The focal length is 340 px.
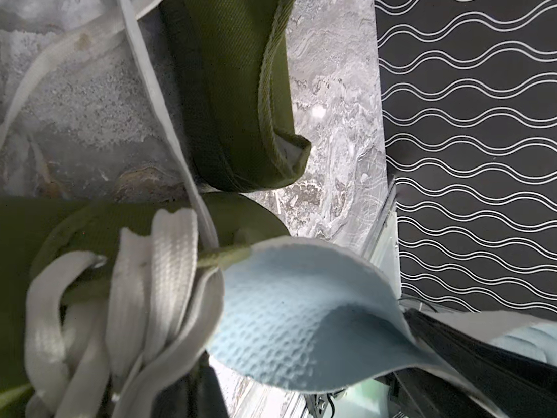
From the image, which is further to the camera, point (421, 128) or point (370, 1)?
point (421, 128)

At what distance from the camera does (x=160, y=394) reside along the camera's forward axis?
0.262ft

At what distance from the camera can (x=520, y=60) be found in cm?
50.4

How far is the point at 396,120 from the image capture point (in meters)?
0.61

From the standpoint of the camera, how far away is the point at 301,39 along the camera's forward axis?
0.31 m

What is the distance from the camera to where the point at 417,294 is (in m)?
0.81

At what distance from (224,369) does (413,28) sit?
492 millimetres

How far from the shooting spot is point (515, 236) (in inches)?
25.28

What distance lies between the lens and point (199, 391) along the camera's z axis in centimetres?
8.1

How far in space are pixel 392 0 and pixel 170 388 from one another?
0.57 meters

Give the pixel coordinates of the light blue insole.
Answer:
[294, 317]

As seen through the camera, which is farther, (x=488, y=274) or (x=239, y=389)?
(x=488, y=274)

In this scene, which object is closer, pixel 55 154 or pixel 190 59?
pixel 55 154

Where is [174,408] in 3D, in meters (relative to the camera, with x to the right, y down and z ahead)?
(-0.024, 0.042, 0.074)

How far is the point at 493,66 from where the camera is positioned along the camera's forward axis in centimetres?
51.9

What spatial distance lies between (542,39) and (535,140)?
12.4 cm

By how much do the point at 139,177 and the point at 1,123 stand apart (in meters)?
0.07

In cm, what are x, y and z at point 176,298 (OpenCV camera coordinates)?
(-2.7, 2.2, 8.8)
